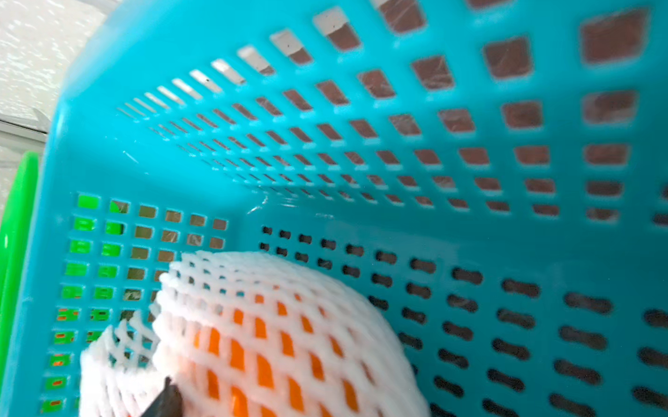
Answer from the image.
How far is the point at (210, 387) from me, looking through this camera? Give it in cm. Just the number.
7.7
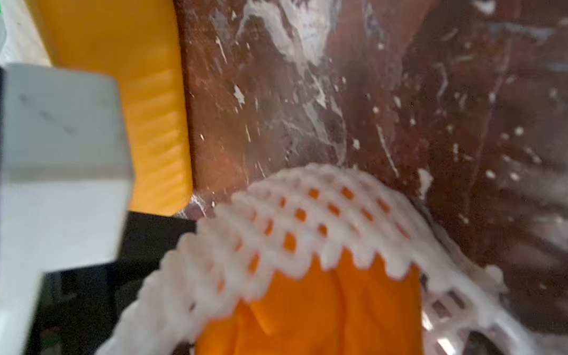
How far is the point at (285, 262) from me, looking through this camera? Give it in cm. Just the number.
9.2
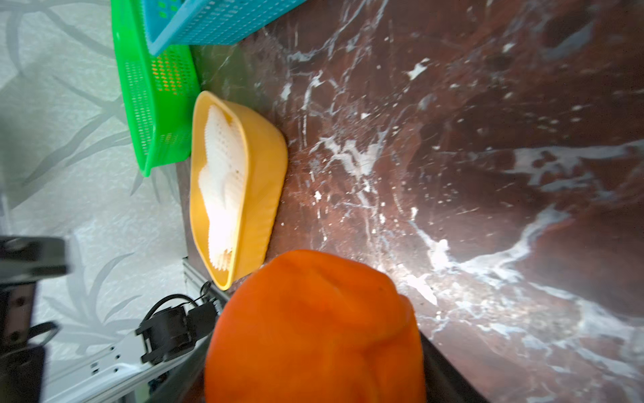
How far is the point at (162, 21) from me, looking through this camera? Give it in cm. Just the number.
29.6
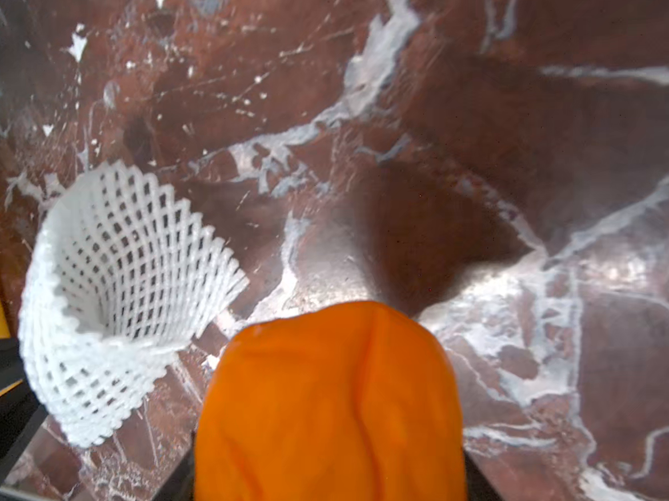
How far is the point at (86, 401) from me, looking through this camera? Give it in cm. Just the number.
14.0
